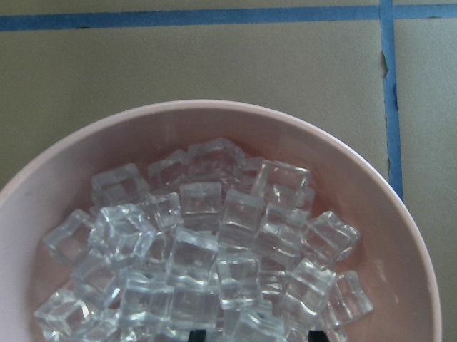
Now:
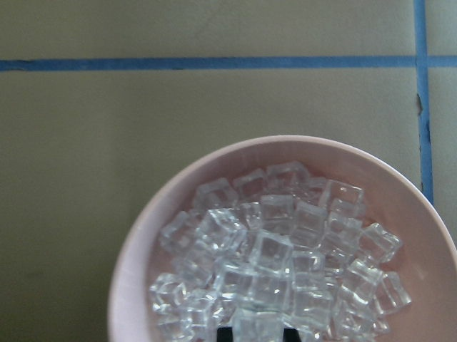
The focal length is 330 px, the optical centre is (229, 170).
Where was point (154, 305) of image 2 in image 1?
[45, 332]
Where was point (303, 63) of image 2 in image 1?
[241, 16]
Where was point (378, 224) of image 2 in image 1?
[331, 213]
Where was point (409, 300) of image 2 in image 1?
[370, 306]
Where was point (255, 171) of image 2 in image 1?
[174, 153]
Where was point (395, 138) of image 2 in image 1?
[356, 107]
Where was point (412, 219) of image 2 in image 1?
[369, 208]
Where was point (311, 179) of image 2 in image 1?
[246, 160]
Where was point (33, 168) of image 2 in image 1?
out of view
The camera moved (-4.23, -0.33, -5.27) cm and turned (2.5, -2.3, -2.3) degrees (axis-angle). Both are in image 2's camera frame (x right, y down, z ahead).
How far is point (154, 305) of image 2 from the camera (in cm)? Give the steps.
In image 1: (45, 332)
Lens distortion: small
Corrected for the turn = (45, 332) rotated by (-2.5, 2.3, 2.3) degrees = (52, 339)
Disparity in x = 52 - 154 = -102 px
Pixels from centre = 52 - 229 = -177 px
Depth = (focal length × move right - pixels from centre × move ahead) / disparity = (330 × (-4.23) - (-177) × (-5.27)) / (-102) = (-1395.9 - 932.79) / (-102) = -2328.69 / (-102) = 22.8 cm
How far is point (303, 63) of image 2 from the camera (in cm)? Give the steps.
In image 1: (241, 16)
Lens distortion: small
Corrected for the turn = (241, 16) rotated by (-2.5, 2.3, 2.3) degrees = (260, 34)
Disparity in x = 260 - 303 = -43 px
Pixels from centre = 260 - 229 = 31 px
Depth = (focal length × move right - pixels from centre × move ahead) / disparity = (330 × (-4.23) - 31 × (-5.27)) / (-43) = (-1395.9 - (-163.37)) / (-43) = -1232.53 / (-43) = 28.7 cm
